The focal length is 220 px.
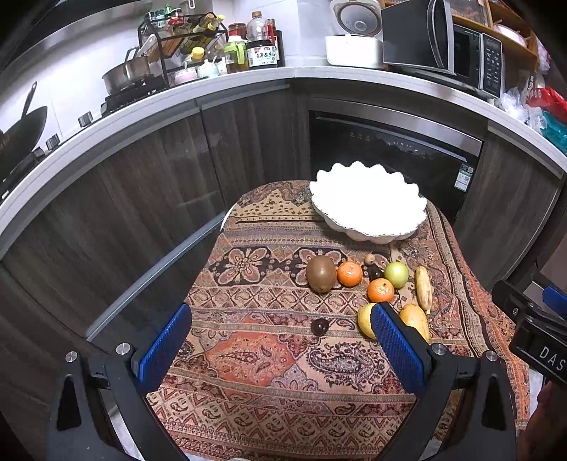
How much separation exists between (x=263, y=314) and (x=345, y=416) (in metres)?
0.215

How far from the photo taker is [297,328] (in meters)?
0.329

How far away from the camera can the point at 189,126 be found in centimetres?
43.5

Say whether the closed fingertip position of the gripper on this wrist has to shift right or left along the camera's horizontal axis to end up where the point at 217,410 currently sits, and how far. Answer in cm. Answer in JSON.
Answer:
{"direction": "left", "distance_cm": 8.6}

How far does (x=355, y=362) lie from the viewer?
0.273 m

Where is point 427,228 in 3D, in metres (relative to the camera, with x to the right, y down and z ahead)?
(0.365, -0.030, 0.453)

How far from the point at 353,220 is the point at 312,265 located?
0.191 metres

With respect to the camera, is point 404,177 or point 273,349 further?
point 404,177

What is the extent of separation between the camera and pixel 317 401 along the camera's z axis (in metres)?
0.239

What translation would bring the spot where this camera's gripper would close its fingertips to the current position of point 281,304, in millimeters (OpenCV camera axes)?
(2, 74, 232)

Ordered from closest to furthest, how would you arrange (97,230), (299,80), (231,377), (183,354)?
(231,377) < (183,354) < (97,230) < (299,80)

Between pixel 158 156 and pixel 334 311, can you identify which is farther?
pixel 158 156

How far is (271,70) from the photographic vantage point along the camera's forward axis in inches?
19.71

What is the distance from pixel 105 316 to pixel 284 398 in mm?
502

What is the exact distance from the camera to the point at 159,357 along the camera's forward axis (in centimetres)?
7.0

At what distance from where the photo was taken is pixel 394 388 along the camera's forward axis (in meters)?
0.232

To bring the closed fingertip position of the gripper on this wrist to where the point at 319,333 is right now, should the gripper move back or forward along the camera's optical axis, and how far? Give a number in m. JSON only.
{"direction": "forward", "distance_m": 0.182}

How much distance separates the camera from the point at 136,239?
445 millimetres

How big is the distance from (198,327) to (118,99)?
67.3 cm

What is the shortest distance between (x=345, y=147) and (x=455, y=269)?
21.03 inches

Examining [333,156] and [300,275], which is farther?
[333,156]

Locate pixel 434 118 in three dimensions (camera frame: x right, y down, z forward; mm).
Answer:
(430, -340, 425)

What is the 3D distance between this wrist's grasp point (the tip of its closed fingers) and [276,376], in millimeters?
216

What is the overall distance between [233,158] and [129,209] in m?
0.323

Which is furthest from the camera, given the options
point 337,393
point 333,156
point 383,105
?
point 333,156

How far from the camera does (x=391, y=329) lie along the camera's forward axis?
84 mm

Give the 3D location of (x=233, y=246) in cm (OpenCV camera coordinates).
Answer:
(-10.5, 1.3, 47.1)
